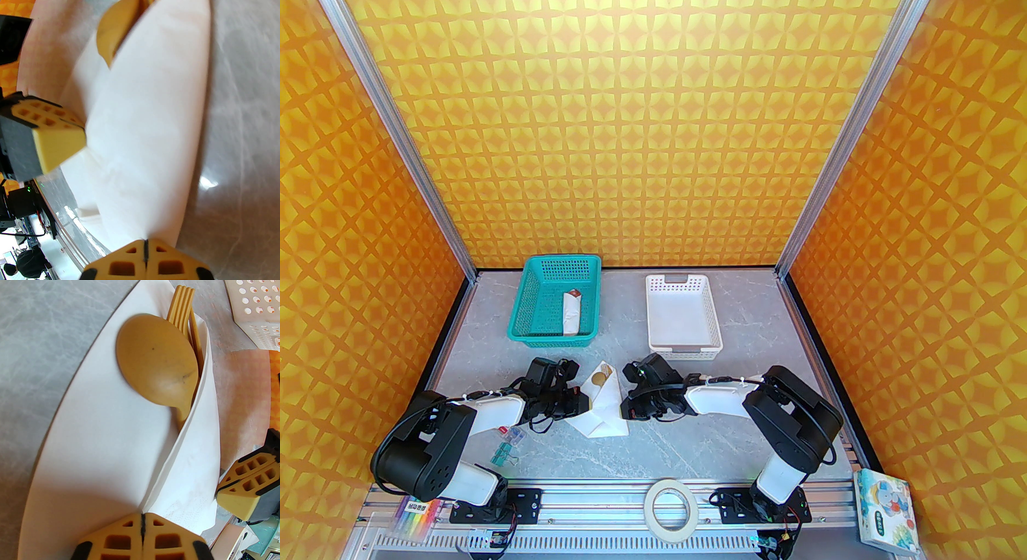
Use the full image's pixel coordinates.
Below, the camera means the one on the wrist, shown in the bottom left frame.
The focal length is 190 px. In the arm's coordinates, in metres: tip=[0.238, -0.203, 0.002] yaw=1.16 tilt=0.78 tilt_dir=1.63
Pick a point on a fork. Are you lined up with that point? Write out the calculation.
Fork: pixel (181, 307)
Spot straight below the gripper: (127, 510)
Gap right in the picture ≈ 0.023 m
Gap up in the picture ≈ 0.109 m
Picture right, in the arm's axes = (cos(yaw), sin(yaw)) = (cos(1.16), sin(1.16)) = (0.399, 0.917)
Picture up, in the arm's axes = (-sin(yaw), cos(yaw)) = (-0.917, 0.399)
Move = gap right * picture right + gap up * picture up = 0.023 * (0.399, 0.917) + 0.109 * (-0.917, 0.399) = (-0.091, 0.065) m
Target = tip + move = (0.238, -0.203) + (-0.091, 0.065) = (0.147, -0.138) m
Length of the move = sqrt((-0.091)^2 + 0.065^2) = 0.112 m
Lined up (within 0.02 m)? 0.112 >= 0.02, so no
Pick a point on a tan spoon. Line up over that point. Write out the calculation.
Tan spoon: pixel (155, 362)
Spot straight below the gripper: (127, 510)
Gap right in the picture ≈ 0.001 m
Gap up in the picture ≈ 0.073 m
Picture right, in the arm's axes = (cos(yaw), sin(yaw)) = (cos(1.16), sin(1.16)) = (0.399, 0.917)
Picture up, in the arm's axes = (-sin(yaw), cos(yaw)) = (-0.917, 0.399)
Move = gap right * picture right + gap up * picture up = 0.001 * (0.399, 0.917) + 0.073 * (-0.917, 0.399) = (-0.067, 0.030) m
Target = tip + move = (0.238, -0.203) + (-0.067, 0.030) = (0.171, -0.173) m
Length of the move = sqrt((-0.067)^2 + 0.030^2) = 0.073 m
Lined up to begin with (within 0.02 m)? 0.073 >= 0.02, so no
